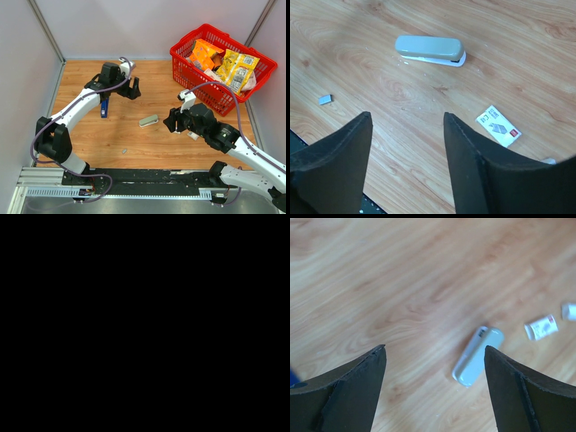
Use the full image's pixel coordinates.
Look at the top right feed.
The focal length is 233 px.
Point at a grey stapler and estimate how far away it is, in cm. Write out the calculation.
Location: (430, 50)
Opposite edges: (395, 43), (465, 54)
Apparent size = √((465 - 395)² + (54 - 43)²) = 71 px
True size ≈ 10.7 cm
Depth = focal length · true size / apparent size = 233 · 10.7 / 71 = 35.1 cm
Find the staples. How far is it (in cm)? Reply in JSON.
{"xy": [325, 99], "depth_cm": 40.8}
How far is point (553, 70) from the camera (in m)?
0.325
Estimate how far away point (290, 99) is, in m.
0.435
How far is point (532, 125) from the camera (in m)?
0.320
